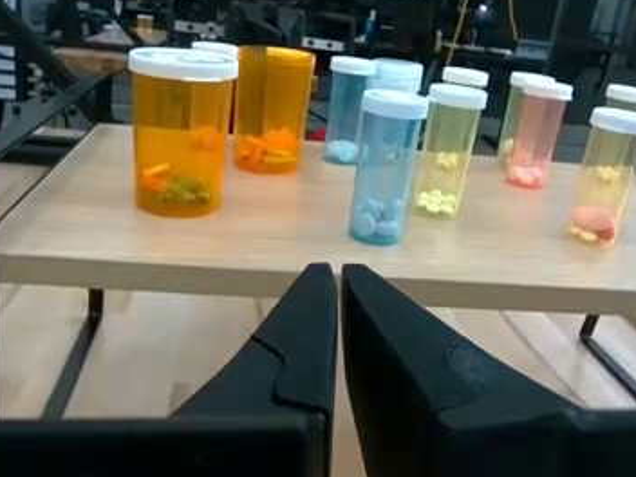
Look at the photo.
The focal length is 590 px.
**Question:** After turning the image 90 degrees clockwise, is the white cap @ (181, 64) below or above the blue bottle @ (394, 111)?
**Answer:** Above.

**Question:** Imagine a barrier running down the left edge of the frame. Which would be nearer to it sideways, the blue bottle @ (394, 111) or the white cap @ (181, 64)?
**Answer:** The white cap.

